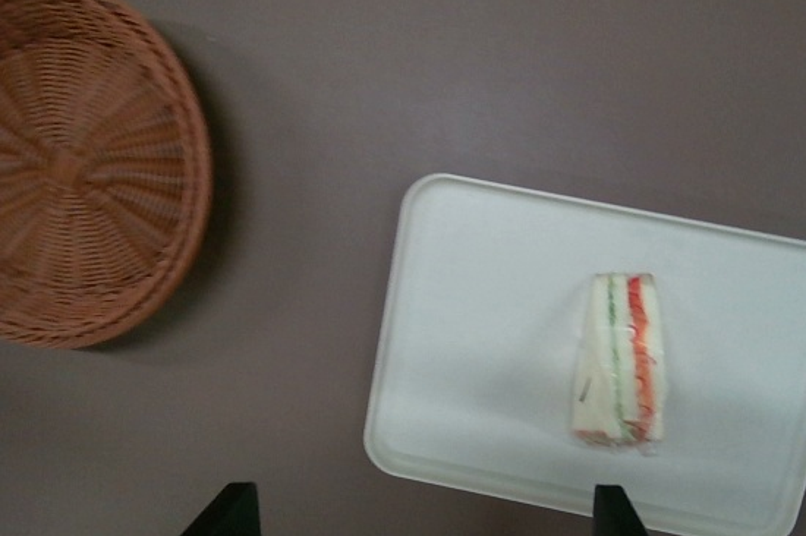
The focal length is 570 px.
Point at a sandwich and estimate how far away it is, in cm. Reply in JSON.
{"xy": [622, 360], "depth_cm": 42.7}
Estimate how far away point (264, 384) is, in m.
0.512
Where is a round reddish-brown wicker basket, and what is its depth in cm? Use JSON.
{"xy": [88, 155], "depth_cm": 48.0}
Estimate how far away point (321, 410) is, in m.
0.511
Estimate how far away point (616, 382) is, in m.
0.421
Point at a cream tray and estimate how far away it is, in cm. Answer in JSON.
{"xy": [484, 331], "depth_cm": 48.9}
